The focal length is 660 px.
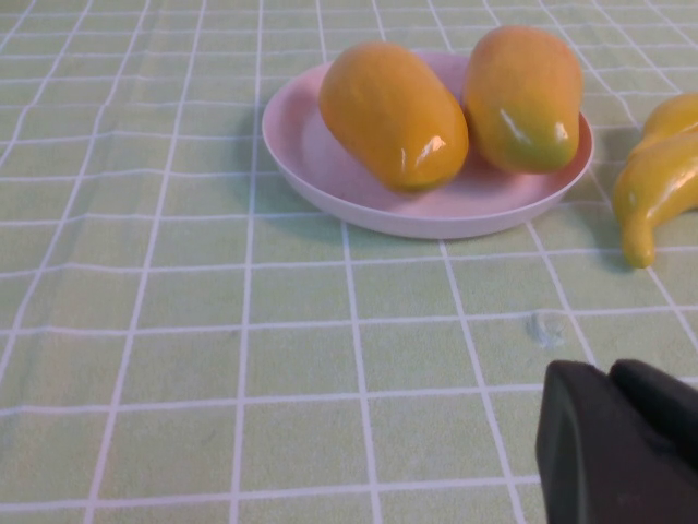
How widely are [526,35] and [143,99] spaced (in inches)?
9.68

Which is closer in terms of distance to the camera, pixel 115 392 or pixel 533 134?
pixel 115 392

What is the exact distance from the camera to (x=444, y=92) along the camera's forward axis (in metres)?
0.347

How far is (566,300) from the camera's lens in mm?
301

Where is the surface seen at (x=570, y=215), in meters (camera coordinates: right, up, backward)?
(0.119, 0.029, -0.349)

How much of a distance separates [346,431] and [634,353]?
127 mm

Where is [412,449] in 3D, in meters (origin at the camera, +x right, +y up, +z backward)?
(0.025, -0.066, -0.243)

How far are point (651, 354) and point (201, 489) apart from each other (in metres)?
0.189

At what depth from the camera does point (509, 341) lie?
0.283m

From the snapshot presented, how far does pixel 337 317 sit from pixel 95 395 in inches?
4.09

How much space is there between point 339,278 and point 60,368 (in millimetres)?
126

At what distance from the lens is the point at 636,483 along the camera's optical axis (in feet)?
0.244

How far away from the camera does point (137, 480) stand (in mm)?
233

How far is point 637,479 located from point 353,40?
19.05 inches

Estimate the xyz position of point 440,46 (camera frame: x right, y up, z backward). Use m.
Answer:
(0.073, 0.173, -0.509)

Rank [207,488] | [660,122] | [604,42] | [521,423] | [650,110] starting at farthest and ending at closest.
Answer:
[604,42] → [650,110] → [660,122] → [521,423] → [207,488]

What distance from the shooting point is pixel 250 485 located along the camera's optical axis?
23.2 cm

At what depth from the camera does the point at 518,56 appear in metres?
0.352

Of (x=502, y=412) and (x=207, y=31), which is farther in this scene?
(x=207, y=31)

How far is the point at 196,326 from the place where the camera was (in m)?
0.288

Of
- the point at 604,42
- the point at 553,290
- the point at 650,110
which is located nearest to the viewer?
the point at 553,290

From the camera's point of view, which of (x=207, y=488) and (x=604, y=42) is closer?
(x=207, y=488)

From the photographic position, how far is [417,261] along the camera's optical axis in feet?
1.053
